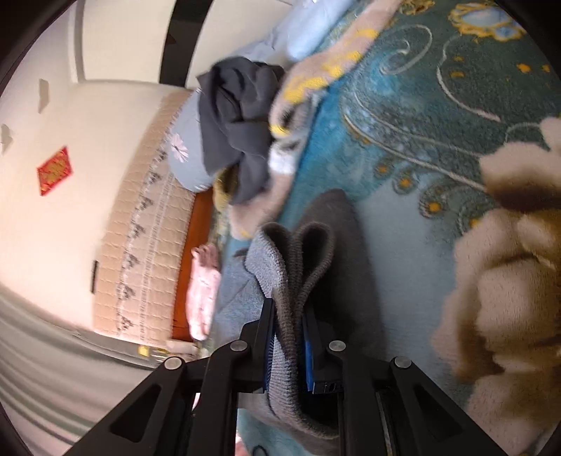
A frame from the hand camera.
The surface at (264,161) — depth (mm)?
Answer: ~264 millimeters
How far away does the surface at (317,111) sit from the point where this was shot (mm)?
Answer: ~245 millimeters
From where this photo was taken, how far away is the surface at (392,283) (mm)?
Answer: ~113 millimeters
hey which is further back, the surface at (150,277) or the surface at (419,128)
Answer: The surface at (150,277)
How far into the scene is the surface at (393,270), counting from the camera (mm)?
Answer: ~115 millimeters
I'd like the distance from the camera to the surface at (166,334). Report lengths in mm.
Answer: ~894 millimeters
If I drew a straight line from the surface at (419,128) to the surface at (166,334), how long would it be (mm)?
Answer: ~1163 millimeters
